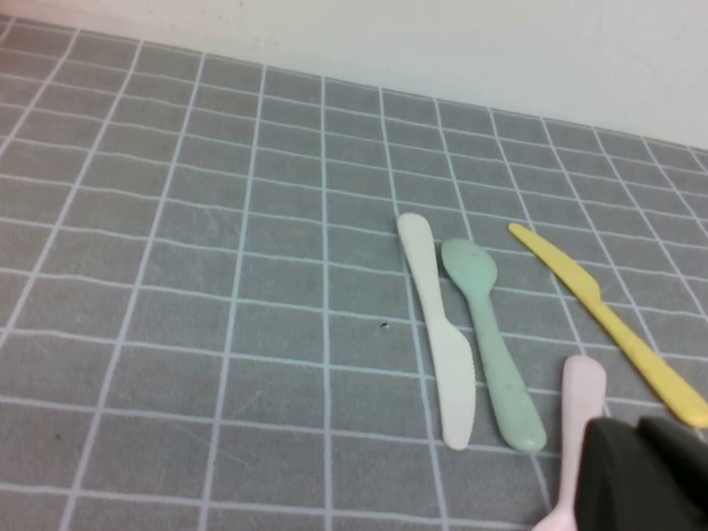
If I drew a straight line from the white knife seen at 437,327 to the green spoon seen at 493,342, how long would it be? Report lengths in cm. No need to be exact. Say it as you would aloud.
Three centimetres.
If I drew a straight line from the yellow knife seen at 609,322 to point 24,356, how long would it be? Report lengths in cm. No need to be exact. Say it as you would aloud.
Thirty-two centimetres.
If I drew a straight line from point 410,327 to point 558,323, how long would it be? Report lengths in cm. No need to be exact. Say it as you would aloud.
Ten centimetres.
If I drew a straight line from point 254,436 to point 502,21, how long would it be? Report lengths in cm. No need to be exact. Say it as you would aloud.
Forty-two centimetres.
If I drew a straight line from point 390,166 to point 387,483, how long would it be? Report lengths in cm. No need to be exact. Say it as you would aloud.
Twenty-seven centimetres.
